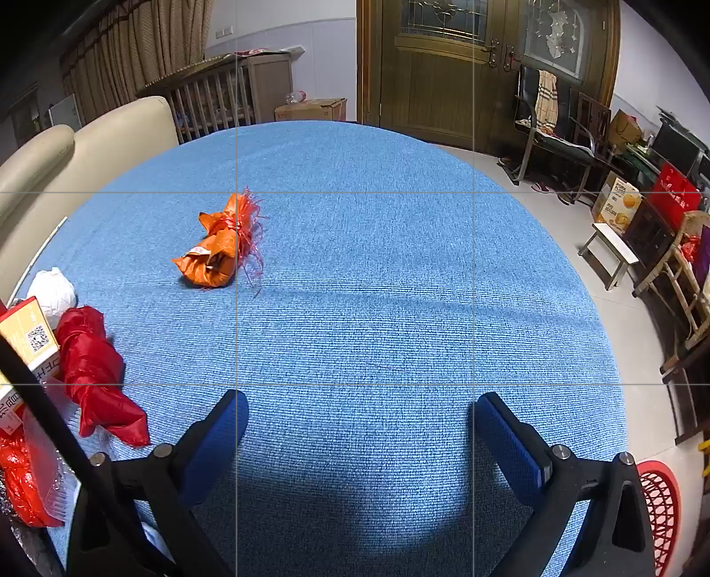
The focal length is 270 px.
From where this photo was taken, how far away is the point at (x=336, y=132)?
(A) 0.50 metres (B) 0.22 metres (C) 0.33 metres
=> C
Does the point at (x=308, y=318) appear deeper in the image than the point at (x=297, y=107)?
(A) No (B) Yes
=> A
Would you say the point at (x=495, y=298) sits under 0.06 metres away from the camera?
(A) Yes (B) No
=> B
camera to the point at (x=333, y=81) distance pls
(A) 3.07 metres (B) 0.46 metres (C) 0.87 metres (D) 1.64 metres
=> D
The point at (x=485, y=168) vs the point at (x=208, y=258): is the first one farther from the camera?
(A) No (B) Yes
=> B
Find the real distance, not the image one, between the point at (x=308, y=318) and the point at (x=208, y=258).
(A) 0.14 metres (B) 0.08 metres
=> B
